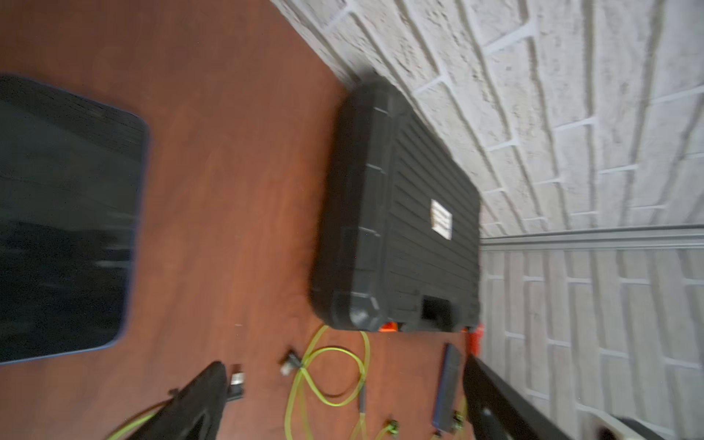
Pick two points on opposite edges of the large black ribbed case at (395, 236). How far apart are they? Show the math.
Actual size: about 25.4 cm
Edges: (394, 321), (397, 89)
Size in pixels = sqrt((397 - 394)^2 + (321 - 89)^2) = 232 px
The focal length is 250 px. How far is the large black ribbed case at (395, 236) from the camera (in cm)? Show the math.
Distance from the camera = focal length * actual size / size in pixels = 250 * 25.4 / 232 = 27.4 cm
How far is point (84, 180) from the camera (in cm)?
15.5
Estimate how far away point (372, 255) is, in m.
0.242
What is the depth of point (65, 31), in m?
0.161
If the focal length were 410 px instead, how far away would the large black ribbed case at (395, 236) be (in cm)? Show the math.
Distance from the camera = focal length * actual size / size in pixels = 410 * 25.4 / 232 = 44.9 cm
